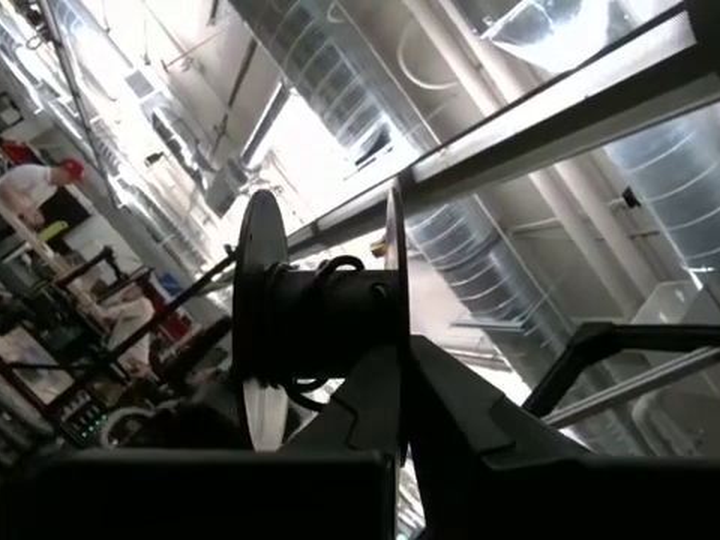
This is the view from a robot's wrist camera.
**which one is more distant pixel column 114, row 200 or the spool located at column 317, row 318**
pixel column 114, row 200

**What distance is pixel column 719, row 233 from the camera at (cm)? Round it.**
roughly 152 cm

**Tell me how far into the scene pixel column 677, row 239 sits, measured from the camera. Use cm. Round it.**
roughly 162 cm

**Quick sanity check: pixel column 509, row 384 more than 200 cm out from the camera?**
yes

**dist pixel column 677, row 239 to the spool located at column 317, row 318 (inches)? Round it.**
roughly 73 in

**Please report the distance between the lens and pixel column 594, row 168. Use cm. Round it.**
roughly 235 cm

